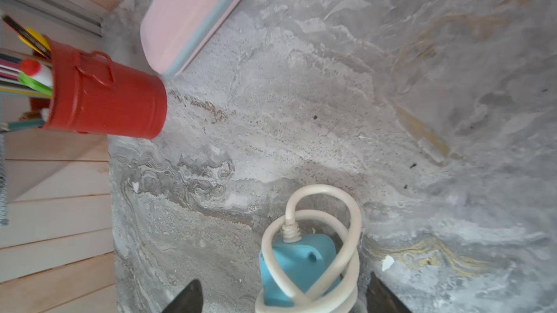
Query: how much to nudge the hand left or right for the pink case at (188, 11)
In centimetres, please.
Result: left 10.6
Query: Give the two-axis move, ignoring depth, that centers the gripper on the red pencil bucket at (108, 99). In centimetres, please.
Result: left 21.2, up 4.7
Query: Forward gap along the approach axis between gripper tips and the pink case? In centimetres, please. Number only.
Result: 20.8
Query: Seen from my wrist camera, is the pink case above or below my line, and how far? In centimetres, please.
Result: up 12.9
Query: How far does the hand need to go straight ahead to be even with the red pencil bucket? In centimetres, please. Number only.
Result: 19.4
